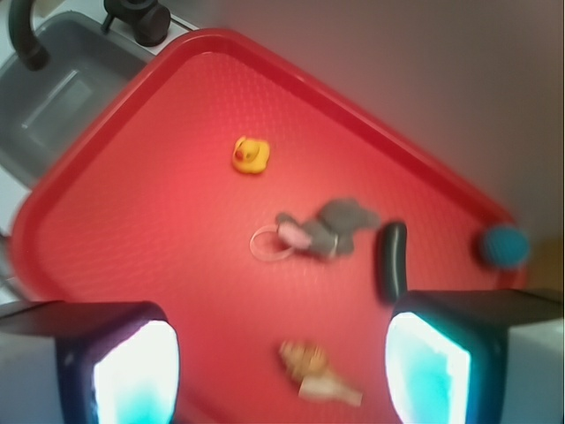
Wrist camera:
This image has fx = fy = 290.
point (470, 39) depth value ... 207 mm
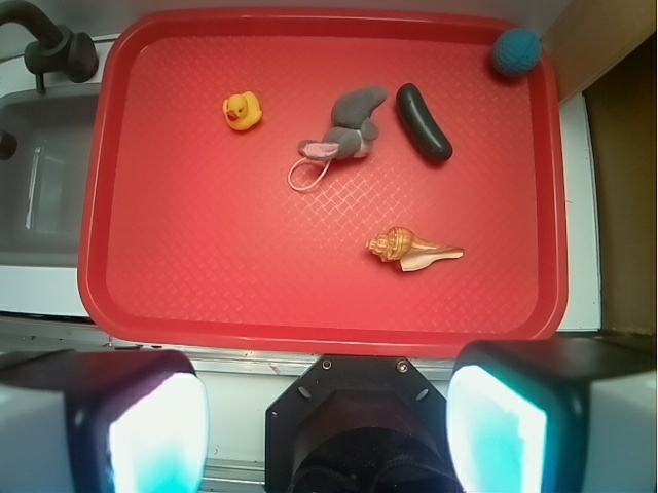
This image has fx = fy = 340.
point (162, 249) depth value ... 295 mm
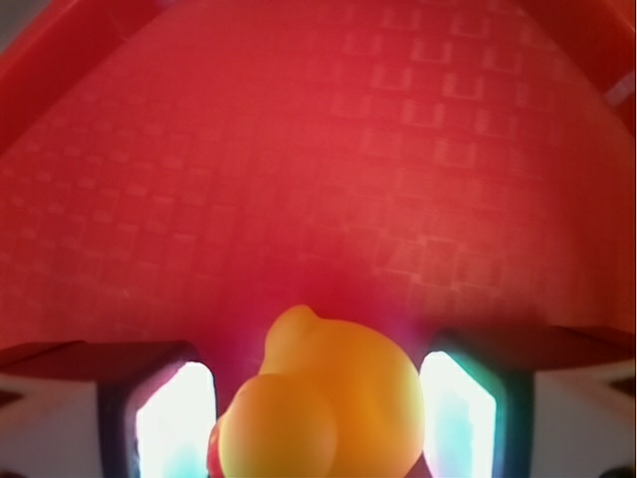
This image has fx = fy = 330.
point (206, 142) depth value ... 92 mm
